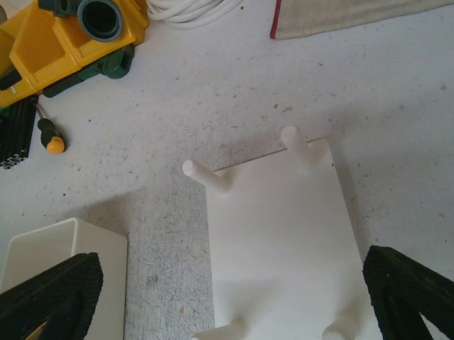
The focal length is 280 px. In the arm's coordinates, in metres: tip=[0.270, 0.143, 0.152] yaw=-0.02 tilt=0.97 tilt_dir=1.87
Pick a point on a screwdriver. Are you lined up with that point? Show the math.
Screwdriver: pixel (52, 141)
Spot straight below the gripper: (306, 280)
Offset right in the image ≈ -0.351 m
Offset up in the image ≈ 0.202 m
Image right, in the arm's axes = (cos(yaw), sin(yaw)) = (cos(-0.02), sin(-0.02)) = (1.000, -0.020)
Image up, in the arm's axes = (-sin(yaw), cos(yaw)) = (0.020, 1.000)
Move = offset right * image right + offset up * image up = -0.351 * (1.000, -0.020) + 0.202 * (0.020, 1.000) = (-0.347, 0.209) m
Target = tip + move = (0.270, 0.143) + (-0.347, 0.209) = (-0.077, 0.352) m
Length of the move = sqrt((-0.347)^2 + 0.209^2) = 0.405 m
Lined up (within 0.02 m)? 0.405 >= 0.02, so no
